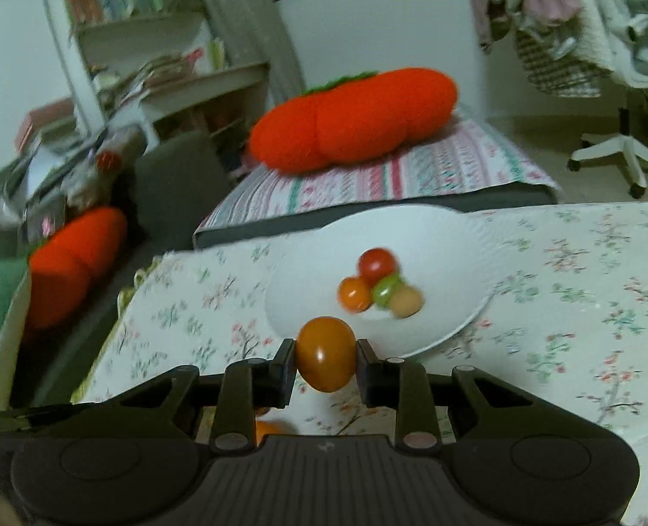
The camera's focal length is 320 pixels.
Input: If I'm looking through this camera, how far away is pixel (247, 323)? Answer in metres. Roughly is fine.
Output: Around 0.32 m
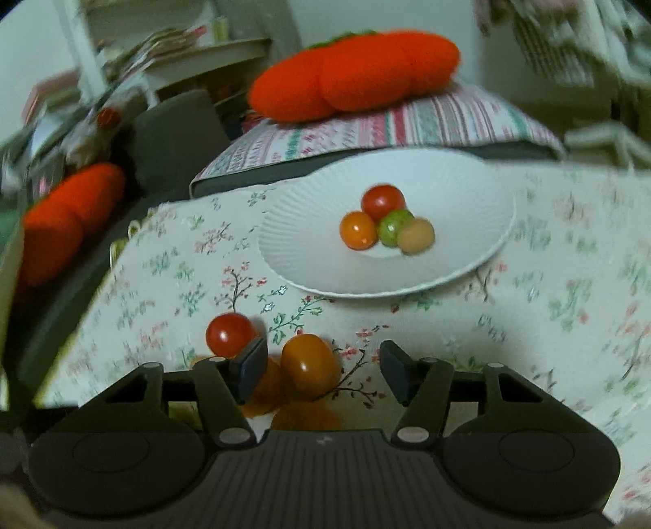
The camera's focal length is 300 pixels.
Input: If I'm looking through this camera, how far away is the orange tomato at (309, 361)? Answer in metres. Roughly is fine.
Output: Around 0.16 m
